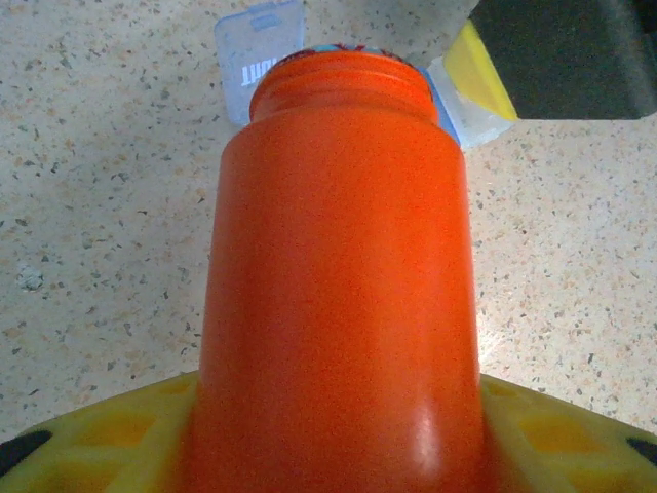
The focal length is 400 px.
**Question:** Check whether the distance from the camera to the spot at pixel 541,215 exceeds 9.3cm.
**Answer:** yes

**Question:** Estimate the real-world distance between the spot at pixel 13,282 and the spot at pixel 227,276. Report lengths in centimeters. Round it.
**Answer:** 12cm

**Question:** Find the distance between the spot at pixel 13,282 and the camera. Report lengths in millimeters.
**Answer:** 136mm

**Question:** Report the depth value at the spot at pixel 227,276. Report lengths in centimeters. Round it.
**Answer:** 6cm

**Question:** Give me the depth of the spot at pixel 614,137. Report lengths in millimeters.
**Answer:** 220mm

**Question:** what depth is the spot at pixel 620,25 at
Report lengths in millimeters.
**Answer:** 95mm

